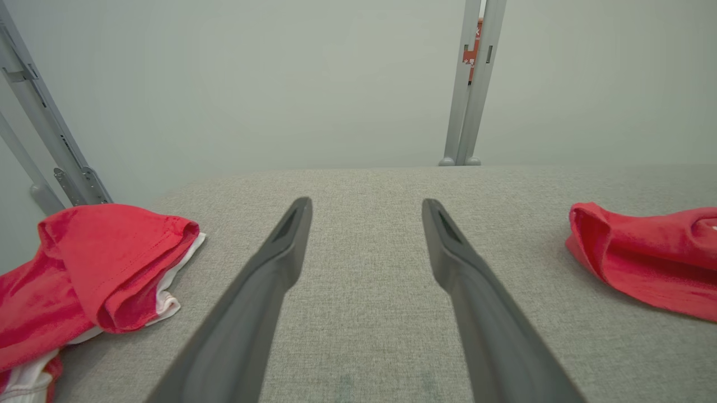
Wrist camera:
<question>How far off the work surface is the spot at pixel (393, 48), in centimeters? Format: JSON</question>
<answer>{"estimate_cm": 11.6}</answer>
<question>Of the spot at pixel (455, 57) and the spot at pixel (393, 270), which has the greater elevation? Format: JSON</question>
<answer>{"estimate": "spot at pixel (455, 57)"}</answer>
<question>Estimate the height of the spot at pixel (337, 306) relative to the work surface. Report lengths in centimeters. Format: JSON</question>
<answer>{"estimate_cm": 0.0}</answer>
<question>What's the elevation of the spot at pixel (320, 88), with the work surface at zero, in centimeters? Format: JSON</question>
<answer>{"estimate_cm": 4.6}</answer>
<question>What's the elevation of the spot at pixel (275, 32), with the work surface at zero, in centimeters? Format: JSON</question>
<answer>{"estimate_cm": 16.0}</answer>
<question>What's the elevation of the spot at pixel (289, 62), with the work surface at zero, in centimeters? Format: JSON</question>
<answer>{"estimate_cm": 10.1}</answer>
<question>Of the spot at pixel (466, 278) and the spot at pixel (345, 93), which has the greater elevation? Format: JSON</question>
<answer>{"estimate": "spot at pixel (466, 278)"}</answer>
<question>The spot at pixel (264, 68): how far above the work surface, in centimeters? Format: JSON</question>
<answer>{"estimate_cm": 9.3}</answer>
